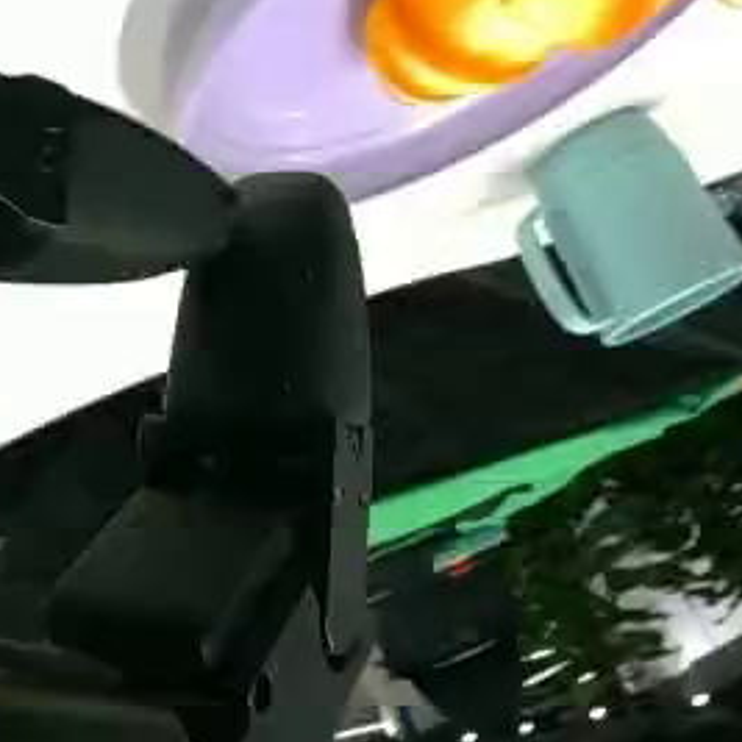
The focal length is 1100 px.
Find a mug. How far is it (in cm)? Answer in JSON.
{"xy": [646, 245], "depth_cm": 50.3}
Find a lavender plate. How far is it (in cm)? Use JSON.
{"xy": [282, 93], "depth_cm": 34.5}
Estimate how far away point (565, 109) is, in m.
0.486
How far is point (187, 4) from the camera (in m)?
0.284
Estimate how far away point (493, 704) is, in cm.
325.6
